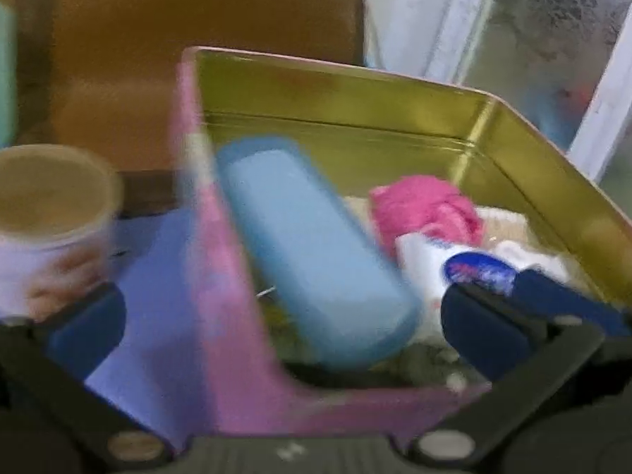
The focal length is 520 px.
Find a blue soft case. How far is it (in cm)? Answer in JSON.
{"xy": [313, 246], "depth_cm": 23.5}
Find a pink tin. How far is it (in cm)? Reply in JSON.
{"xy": [566, 199], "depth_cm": 37.9}
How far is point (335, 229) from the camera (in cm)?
24.2
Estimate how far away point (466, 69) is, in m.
0.644
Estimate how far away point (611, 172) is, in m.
0.463
